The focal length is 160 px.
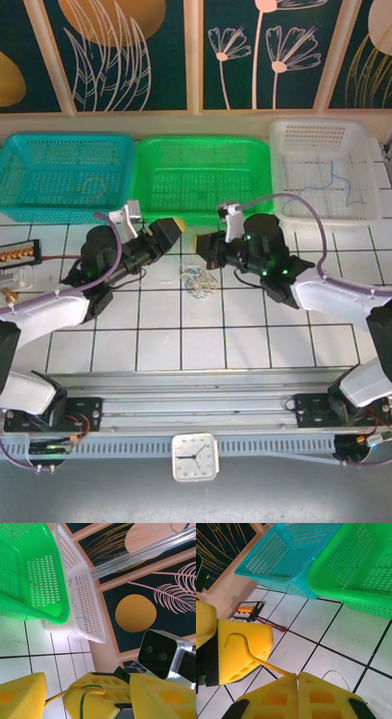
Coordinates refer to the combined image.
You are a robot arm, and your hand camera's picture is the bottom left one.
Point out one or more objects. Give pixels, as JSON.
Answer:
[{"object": "yellow cable", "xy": [52, 699]}, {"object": "thin green strand", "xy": [82, 703]}]

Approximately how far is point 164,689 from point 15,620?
0.325m

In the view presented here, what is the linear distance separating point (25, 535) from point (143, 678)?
420mm

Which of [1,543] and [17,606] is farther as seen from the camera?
[1,543]

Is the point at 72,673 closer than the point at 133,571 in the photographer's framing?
Yes

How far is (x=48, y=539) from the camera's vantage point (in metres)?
0.392

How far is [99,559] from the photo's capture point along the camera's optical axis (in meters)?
0.749

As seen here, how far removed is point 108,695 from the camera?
0.131 metres

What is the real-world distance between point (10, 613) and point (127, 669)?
57.9cm

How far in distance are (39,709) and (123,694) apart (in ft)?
0.265

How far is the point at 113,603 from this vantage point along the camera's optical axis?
787 millimetres

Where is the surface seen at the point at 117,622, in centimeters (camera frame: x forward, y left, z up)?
(76.6, -9.0, -0.7)

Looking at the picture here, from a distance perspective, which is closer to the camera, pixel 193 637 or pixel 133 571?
pixel 193 637

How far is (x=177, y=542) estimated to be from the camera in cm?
72.5

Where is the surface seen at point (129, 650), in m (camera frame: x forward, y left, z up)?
(0.730, -0.140, -0.130)

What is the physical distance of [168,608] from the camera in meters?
0.712

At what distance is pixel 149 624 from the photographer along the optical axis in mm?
724

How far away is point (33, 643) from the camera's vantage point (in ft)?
1.171
